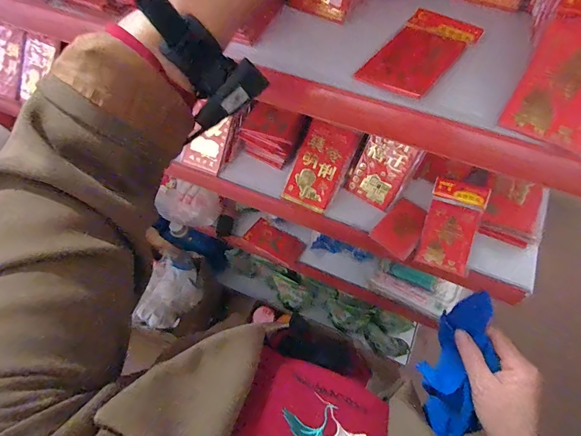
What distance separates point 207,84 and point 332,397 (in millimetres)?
292

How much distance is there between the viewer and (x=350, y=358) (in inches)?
45.77

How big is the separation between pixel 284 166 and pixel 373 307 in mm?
670

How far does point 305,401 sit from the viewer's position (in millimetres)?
290

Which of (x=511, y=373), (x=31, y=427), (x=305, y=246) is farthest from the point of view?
(x=305, y=246)

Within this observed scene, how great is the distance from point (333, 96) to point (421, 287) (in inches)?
22.83

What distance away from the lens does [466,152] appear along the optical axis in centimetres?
37.9

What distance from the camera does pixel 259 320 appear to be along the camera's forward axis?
46.11 inches

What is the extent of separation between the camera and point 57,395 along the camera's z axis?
18.2cm

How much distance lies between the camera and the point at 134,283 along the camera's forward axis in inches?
11.02

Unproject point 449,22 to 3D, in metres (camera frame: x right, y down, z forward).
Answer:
(0.191, -0.235, 0.407)

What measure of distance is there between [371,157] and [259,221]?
411 millimetres

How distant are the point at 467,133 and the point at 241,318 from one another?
0.990 meters

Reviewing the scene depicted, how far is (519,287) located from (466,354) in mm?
265

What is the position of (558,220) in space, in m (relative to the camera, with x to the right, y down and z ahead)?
(1.223, 0.009, 1.536)

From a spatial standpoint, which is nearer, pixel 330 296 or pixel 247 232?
pixel 247 232

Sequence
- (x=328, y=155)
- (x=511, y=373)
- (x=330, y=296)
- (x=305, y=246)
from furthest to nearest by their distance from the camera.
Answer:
(x=330, y=296)
(x=305, y=246)
(x=328, y=155)
(x=511, y=373)

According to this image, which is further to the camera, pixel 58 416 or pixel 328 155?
pixel 328 155

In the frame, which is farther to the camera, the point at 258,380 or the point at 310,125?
the point at 310,125

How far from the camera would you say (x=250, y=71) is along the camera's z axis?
0.293 meters

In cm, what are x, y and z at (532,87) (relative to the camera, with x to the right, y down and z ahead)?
(23.4, -12.6, 32.5)

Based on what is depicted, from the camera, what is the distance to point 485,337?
37.5 centimetres

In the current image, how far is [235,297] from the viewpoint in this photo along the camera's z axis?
3.913 ft
